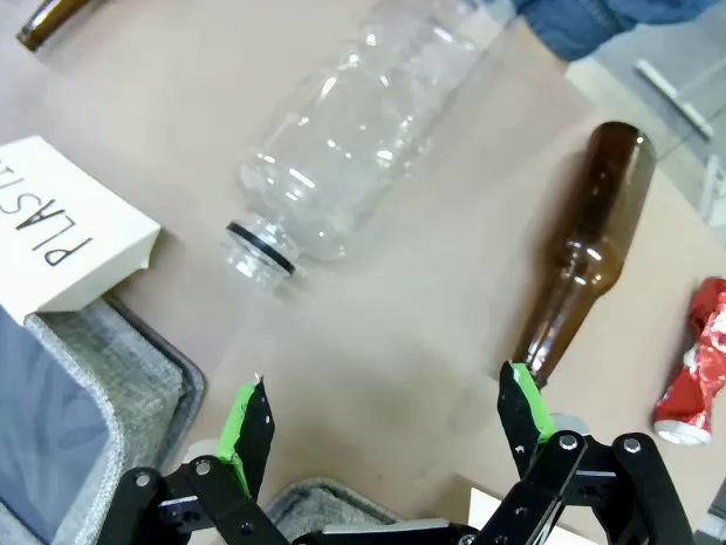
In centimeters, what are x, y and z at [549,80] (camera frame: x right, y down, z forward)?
(12.7, -13.2, 25.2)

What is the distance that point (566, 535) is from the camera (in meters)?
0.214

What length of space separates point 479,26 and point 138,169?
233 mm

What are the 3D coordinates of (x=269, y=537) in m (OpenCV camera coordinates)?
(-0.018, 0.052, 0.071)

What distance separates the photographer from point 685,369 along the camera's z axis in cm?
22.9

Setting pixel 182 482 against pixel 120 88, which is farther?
pixel 120 88

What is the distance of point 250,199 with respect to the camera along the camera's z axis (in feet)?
0.755

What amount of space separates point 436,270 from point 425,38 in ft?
0.488

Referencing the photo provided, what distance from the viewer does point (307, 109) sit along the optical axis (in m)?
0.245

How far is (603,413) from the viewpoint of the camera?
0.750 ft

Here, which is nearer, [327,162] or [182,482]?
[182,482]

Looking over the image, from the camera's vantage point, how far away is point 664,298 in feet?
0.795

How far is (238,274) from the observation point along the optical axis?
0.231 m

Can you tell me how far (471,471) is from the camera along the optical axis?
0.218 m

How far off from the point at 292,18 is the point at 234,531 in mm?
281

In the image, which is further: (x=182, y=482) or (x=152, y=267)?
(x=152, y=267)

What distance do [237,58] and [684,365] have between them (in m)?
0.359

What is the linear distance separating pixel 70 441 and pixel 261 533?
223mm

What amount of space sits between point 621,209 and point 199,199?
0.241m

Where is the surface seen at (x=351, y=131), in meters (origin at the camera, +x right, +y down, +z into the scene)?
(-0.006, -0.083, 0.243)

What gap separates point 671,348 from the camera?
0.237 meters
